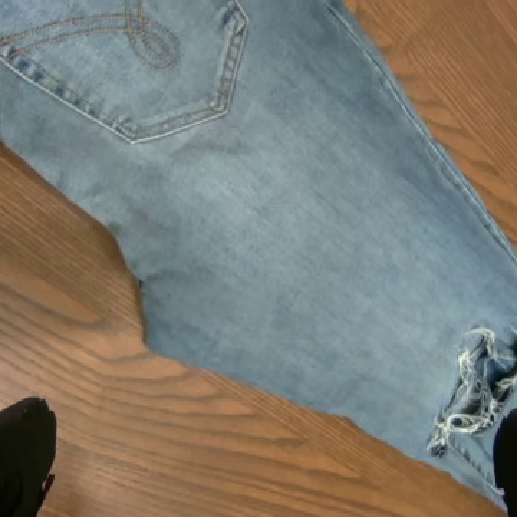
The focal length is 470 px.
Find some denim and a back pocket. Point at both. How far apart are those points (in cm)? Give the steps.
Denim: pixel (211, 115), depth ~ 31.0 cm
Back pocket: pixel (135, 58), depth ~ 28.8 cm
Difference across the image ~ 5.3 cm
Depth difference = 31.0 - 28.8 = 2.2 cm
Straight-line distance = sqrt(difference across the image**2 + depth difference**2) = sqrt(5.3**2 + 2.2**2) = 5.7 cm
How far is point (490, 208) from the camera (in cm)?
40.7
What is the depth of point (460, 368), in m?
0.418
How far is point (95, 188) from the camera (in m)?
0.289
